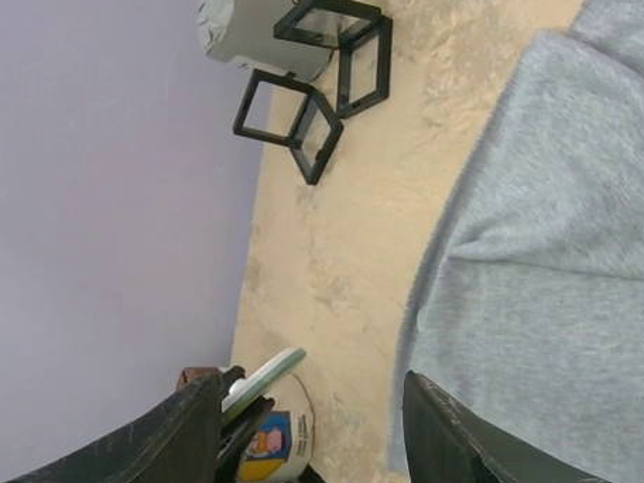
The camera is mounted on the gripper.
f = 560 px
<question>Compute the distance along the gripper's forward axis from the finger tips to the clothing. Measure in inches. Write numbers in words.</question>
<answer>Five inches</answer>
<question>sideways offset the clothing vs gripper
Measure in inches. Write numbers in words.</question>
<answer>Six inches to the right</answer>
